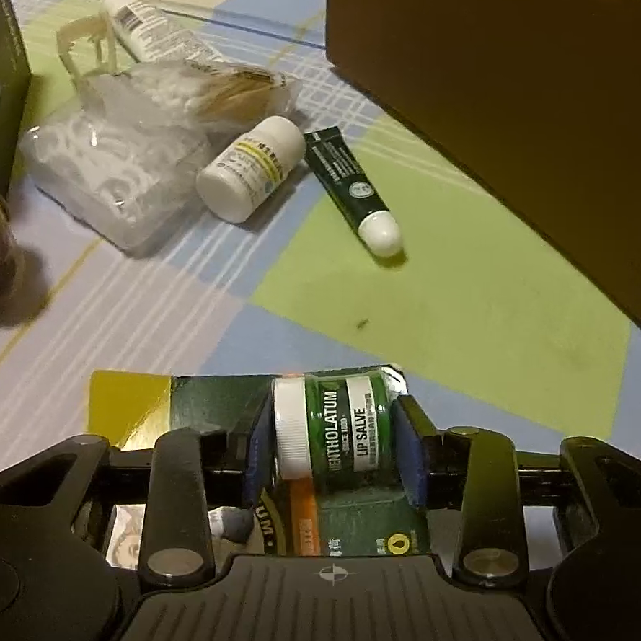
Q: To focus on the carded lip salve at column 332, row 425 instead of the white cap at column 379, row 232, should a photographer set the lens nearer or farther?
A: nearer
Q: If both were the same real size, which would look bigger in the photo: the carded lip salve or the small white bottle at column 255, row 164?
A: the carded lip salve
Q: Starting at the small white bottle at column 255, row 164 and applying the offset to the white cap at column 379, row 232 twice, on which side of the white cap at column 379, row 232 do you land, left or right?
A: right
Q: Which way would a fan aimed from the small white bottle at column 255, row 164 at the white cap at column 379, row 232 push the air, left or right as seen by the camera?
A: right
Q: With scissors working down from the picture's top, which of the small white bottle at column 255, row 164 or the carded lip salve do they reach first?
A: the small white bottle
